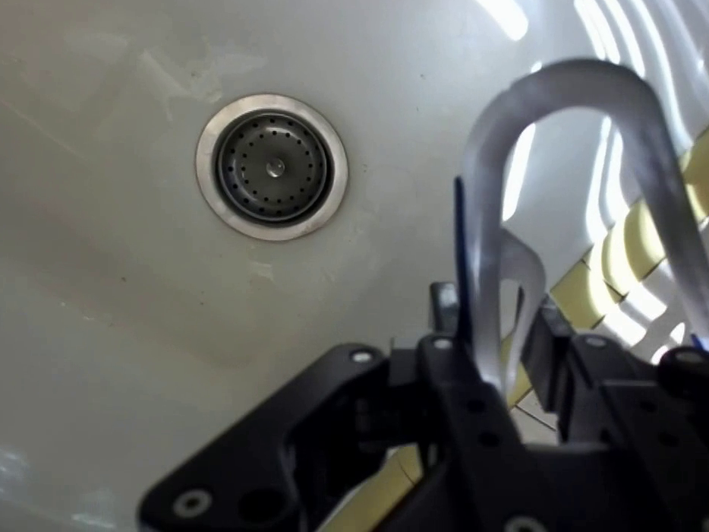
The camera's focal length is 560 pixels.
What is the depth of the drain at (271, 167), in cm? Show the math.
Real size ≈ 10.9 cm
Opposite edges: (196, 167), (346, 167)
Size in pixels = 346 - 196 = 150 px
Depth = focal length * real size / size in pixels = 560 * 10.9 / 150 = 40.7 cm
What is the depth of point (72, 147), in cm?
39.6
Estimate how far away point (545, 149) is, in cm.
32.3
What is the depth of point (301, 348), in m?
0.457
